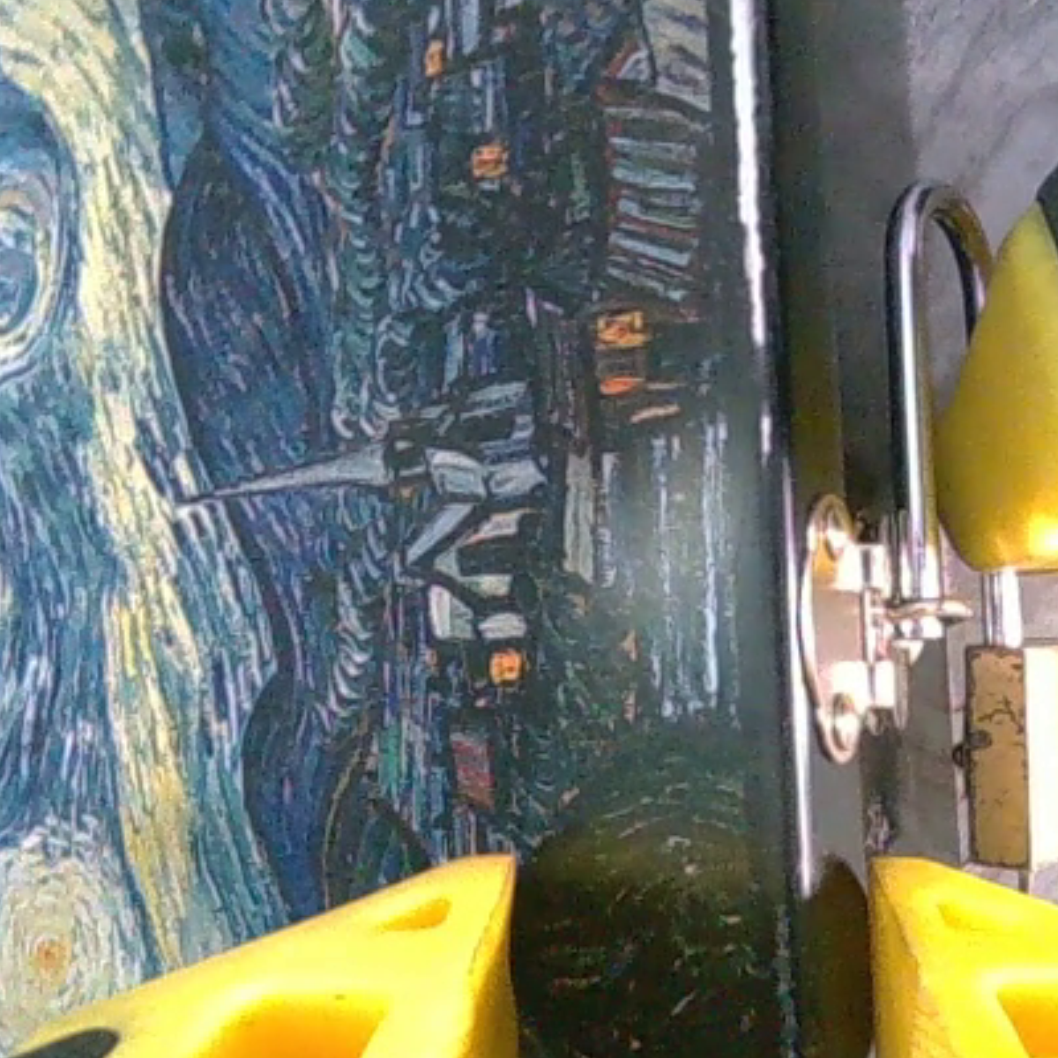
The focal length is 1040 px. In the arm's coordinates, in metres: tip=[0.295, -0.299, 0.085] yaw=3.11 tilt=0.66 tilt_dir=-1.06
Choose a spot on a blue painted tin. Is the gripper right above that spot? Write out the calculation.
Blue painted tin: at (215, 429)
Where the gripper would land: (679, 919)
Offset right in the image ~ -0.053 m
Offset up in the image ~ 0.048 m
Image right, in the arm's axes = (cos(yaw), sin(yaw)) = (cos(3.11), sin(3.11)) = (-1.000, 0.032)
Image up, in the arm's axes = (-sin(yaw), cos(yaw)) = (-0.032, -1.000)
Move = offset right * image right + offset up * image up = -0.053 * (-1.000, 0.032) + 0.048 * (-0.032, -1.000) = (0.051, -0.050) m
New position = tip + move = (0.295, -0.299) + (0.051, -0.050) = (0.346, -0.349) m
Length of the move = sqrt(0.051**2 + (-0.050)**2) = 0.071 m
Lined up (within 0.02 m)? 0.071 >= 0.02, so no
